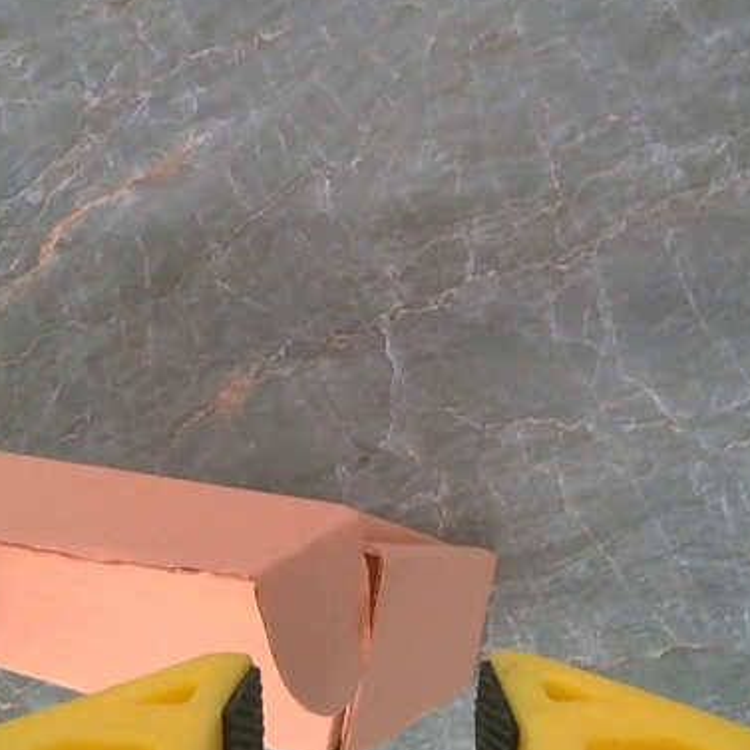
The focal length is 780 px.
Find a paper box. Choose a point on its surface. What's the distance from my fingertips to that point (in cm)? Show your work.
Where the fingertips would meet: pixel (369, 685), depth ≈ 9.3 cm
Paper box: pixel (76, 577), depth ≈ 16.4 cm
Forward = object depth − fingertip depth = 16.4 − 9.3 = 7.1 cm
Right of the fingertips ≈ -6.2 cm
Down from the fingertips ≈ 0.4 cm
Total distance = √(forward² + right² + down²) = √(7.1² + (-6.2)² + 0.4²) = 9.4 cm
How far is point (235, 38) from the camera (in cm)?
30.7
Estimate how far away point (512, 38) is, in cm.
26.4
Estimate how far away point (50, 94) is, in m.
0.340
